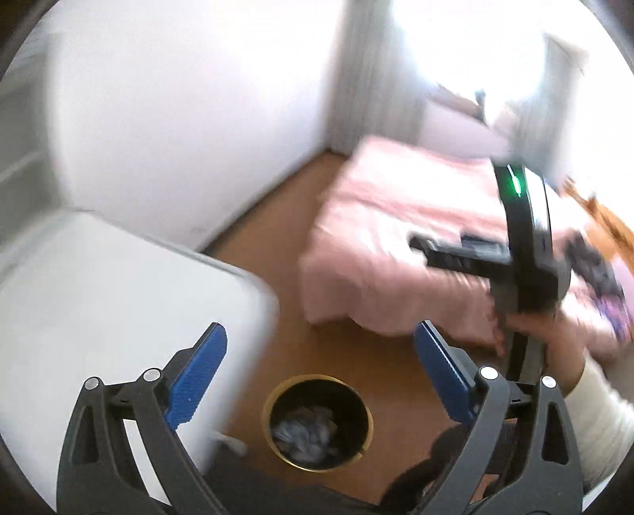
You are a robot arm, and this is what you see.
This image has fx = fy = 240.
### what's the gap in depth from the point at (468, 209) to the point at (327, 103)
920 mm

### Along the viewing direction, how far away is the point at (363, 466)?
536 mm

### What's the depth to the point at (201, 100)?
675 mm

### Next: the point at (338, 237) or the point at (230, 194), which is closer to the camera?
the point at (338, 237)

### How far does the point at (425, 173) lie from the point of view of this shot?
1243 mm

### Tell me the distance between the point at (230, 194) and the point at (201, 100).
537 mm

